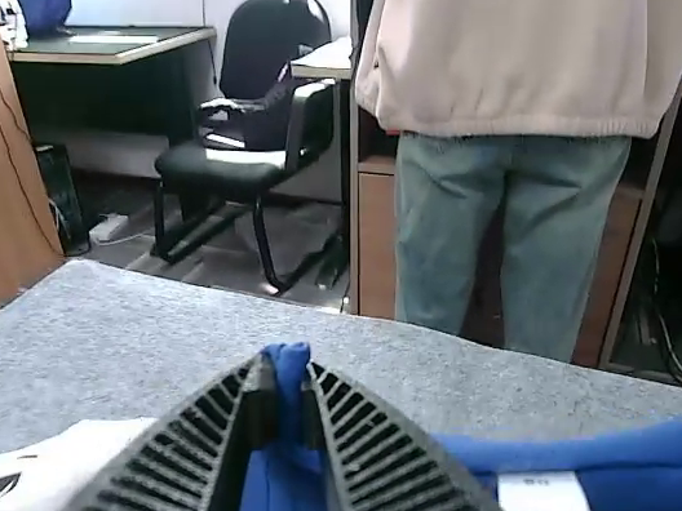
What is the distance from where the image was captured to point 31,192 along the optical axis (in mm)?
1871

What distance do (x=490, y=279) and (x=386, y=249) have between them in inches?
8.14

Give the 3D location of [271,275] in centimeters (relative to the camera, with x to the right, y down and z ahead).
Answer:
(-21.6, 6.3, 182.3)

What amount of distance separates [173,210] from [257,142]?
1.700ft

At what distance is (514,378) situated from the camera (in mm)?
419

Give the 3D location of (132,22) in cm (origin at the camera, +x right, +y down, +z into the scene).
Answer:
(-78.4, -87.5, 220.1)

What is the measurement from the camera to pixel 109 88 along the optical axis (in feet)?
7.03

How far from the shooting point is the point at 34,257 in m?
1.91

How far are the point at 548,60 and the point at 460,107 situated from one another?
120mm

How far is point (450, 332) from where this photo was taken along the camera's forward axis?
3.363 ft

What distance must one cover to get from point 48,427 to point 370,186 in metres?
0.81

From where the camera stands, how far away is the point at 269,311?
487 millimetres

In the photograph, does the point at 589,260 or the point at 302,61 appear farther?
the point at 302,61

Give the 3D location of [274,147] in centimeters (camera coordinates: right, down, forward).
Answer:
(-21.5, -34.8, 189.2)

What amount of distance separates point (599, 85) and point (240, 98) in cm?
156.2

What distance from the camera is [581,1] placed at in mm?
728

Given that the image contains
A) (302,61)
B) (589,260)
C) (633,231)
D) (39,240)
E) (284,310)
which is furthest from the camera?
(39,240)

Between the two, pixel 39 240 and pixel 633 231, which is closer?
pixel 633 231

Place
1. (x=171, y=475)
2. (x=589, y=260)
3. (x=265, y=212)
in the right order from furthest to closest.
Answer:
(x=265, y=212) > (x=589, y=260) > (x=171, y=475)

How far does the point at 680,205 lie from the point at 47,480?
1.72m

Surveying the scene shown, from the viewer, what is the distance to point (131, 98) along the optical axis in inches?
84.60

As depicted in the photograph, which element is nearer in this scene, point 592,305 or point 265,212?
point 592,305

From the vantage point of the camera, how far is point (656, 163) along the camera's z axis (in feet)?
3.29
